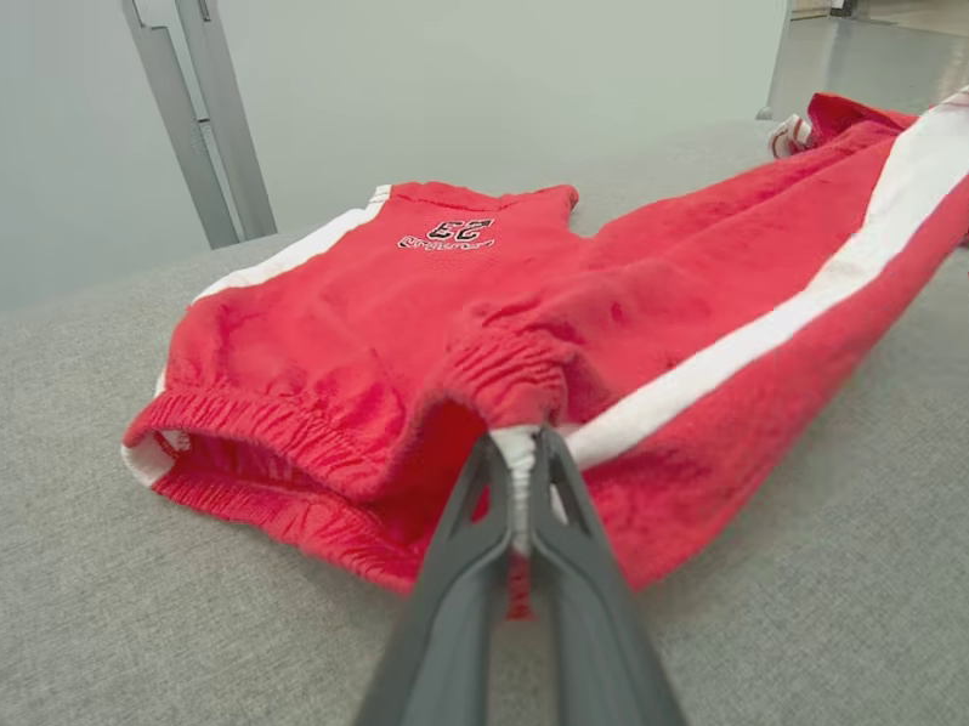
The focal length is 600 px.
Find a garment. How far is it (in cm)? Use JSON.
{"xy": [326, 380], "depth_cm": 22.0}
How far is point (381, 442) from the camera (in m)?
0.186
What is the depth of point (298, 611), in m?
0.183
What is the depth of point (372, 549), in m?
0.167
